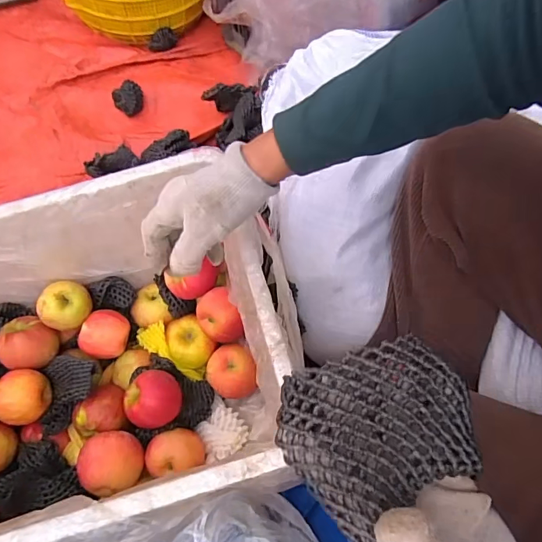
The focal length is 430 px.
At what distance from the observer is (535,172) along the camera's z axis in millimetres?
409

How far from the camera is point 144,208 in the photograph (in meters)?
0.524

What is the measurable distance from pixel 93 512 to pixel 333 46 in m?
0.640

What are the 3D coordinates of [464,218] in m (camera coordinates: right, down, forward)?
(0.191, -0.051, 0.432)

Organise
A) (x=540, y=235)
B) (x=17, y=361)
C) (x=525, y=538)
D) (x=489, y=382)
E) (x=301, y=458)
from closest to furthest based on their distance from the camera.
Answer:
(x=301, y=458) < (x=525, y=538) < (x=540, y=235) < (x=489, y=382) < (x=17, y=361)

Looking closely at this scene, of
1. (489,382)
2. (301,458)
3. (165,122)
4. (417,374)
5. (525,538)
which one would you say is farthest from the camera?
(165,122)

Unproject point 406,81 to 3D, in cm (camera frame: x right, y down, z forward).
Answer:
(9.2, -12.8, 30.3)

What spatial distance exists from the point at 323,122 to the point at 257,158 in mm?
55

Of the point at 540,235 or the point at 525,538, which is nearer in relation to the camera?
the point at 525,538

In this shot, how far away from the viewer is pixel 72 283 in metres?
0.579

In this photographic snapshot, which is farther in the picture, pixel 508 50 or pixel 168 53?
pixel 168 53

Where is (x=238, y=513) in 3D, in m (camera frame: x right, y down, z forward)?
(-0.025, 0.188, 0.322)

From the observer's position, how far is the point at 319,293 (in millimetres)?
521

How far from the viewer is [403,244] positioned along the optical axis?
493 millimetres

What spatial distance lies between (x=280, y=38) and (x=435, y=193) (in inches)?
19.39

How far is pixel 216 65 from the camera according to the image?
3.296ft

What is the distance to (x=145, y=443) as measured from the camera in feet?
1.773

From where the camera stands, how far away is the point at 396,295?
0.499m

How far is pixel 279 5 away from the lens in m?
0.727

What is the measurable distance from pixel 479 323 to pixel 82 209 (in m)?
0.465

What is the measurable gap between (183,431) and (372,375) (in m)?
0.375

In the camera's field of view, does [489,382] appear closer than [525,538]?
No

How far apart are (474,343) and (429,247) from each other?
0.417ft
